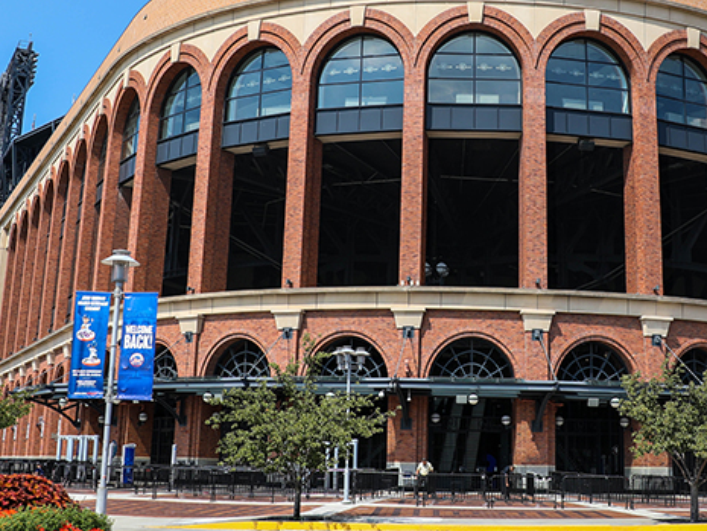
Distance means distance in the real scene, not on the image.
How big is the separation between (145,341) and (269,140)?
19.0 metres

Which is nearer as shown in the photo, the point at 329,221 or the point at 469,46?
the point at 469,46

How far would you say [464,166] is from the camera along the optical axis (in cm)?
4754

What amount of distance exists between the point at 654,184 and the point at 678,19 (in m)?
8.09

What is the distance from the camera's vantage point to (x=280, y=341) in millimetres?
38824

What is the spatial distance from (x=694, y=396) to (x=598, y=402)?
24.8ft

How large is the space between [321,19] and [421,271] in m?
12.3

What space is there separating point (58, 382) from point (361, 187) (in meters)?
18.0

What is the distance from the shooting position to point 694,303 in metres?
37.9

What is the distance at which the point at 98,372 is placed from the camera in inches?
917

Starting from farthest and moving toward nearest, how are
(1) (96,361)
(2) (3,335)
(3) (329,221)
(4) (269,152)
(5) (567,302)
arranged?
(2) (3,335) > (3) (329,221) > (4) (269,152) > (5) (567,302) > (1) (96,361)

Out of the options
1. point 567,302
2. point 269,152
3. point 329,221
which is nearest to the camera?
point 567,302

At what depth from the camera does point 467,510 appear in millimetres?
29800

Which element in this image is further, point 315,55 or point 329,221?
point 329,221

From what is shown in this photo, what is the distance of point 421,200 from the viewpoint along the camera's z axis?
128 feet

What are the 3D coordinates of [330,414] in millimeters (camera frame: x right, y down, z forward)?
(-590, 4062, 26861)

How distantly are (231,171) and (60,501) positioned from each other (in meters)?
32.5

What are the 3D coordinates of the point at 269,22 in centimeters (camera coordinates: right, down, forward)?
(-364, -1075, 4308)

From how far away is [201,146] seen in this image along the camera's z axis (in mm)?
43214

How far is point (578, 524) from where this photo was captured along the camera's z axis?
26002 mm

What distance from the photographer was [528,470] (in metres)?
35.9

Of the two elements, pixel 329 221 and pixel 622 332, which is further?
pixel 329 221

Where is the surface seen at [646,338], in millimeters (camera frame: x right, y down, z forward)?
(11540, 2865, 37524)
